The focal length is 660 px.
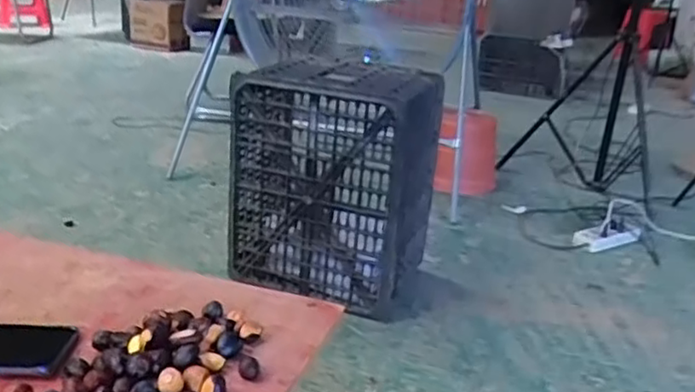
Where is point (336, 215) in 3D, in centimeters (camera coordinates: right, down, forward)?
(-2.3, 4.2, 143.6)

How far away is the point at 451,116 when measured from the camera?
2.408 metres

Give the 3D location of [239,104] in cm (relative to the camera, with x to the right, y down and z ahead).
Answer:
(-23.3, -19.8, 143.1)

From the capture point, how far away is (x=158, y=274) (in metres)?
0.733

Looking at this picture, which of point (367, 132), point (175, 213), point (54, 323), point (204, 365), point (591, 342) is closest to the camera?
point (204, 365)

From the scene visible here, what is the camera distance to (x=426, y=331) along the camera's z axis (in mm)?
1465

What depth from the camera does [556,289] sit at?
1745mm

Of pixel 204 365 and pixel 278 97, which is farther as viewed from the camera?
pixel 278 97

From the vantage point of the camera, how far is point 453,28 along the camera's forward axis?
7.544 feet

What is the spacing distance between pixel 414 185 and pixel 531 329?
44.0cm

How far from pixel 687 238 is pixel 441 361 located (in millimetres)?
1144

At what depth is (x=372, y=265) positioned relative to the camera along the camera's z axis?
1.436m

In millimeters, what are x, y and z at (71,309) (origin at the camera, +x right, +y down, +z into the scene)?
(-275, 113, 658)

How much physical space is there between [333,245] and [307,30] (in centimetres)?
125.4

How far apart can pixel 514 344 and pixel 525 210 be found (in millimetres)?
920

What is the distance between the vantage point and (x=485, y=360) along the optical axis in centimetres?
137.6

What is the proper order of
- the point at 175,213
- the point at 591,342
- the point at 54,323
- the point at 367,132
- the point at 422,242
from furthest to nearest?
the point at 175,213 → the point at 422,242 → the point at 591,342 → the point at 367,132 → the point at 54,323

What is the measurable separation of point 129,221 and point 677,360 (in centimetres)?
145.6

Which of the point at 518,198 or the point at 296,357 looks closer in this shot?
the point at 296,357

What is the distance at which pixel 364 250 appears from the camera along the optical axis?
1442 millimetres

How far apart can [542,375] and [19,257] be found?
3.346 feet

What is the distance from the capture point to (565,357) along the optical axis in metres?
1.419

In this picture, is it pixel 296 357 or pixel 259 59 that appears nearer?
pixel 296 357
